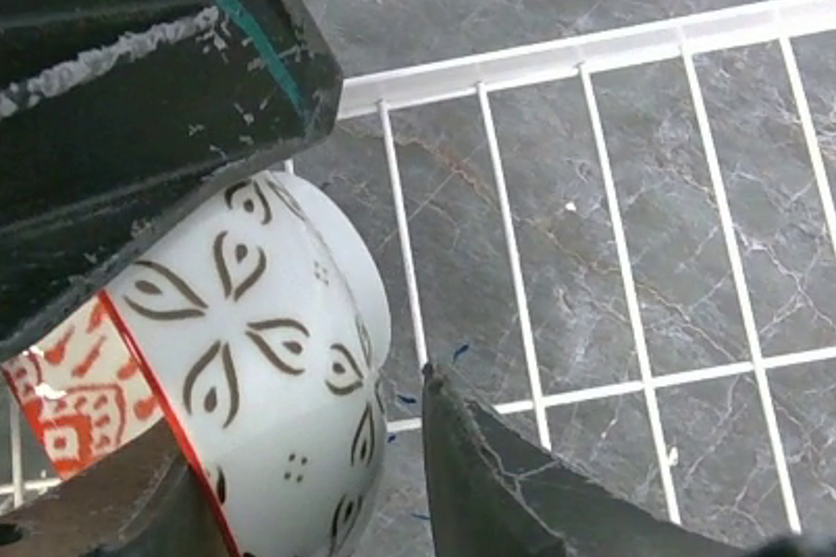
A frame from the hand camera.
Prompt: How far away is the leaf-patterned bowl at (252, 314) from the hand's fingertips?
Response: approx. 0.042 m

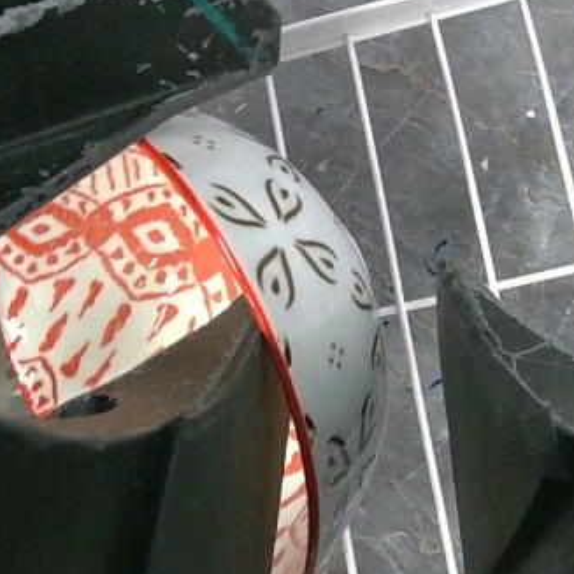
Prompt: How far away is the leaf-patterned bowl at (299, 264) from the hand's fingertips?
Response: approx. 0.031 m

